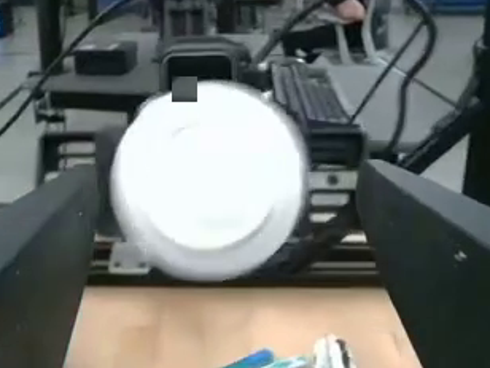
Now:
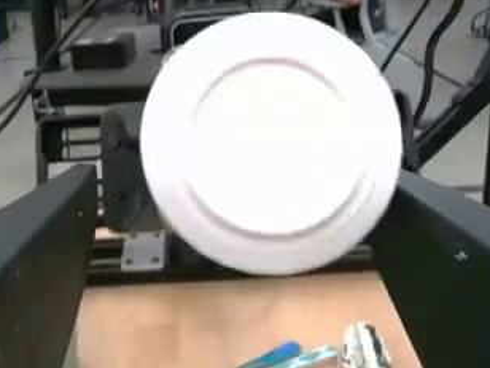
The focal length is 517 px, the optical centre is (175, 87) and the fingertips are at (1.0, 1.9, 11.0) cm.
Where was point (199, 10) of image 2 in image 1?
[193, 43]
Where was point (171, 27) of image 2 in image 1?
[165, 58]
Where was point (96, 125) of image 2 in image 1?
[90, 140]
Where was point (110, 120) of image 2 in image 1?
[103, 140]
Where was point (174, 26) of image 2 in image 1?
[167, 57]
